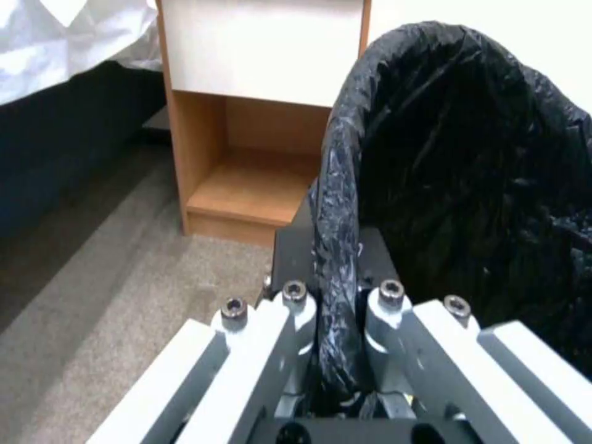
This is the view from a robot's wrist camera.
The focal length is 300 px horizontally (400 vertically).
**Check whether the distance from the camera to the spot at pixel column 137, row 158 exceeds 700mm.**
Yes

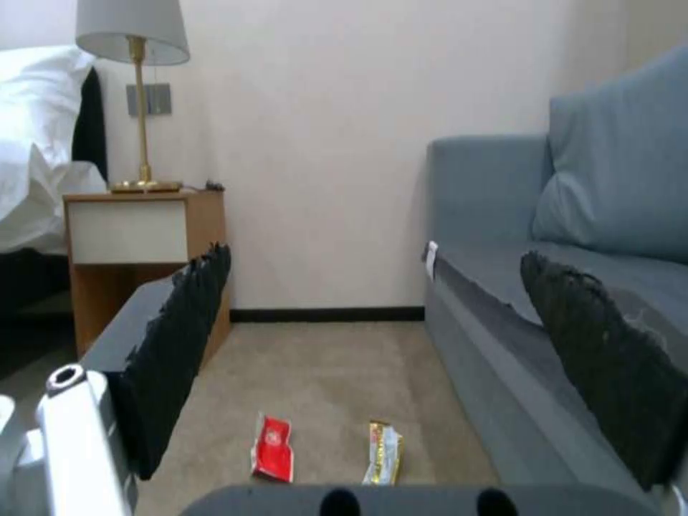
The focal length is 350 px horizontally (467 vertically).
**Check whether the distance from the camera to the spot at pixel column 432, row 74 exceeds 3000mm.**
No

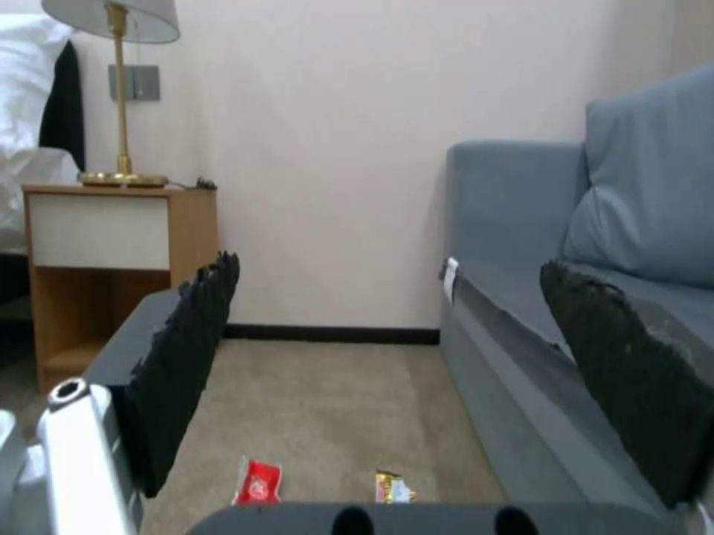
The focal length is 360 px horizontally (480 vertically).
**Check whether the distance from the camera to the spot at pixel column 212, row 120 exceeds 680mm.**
Yes

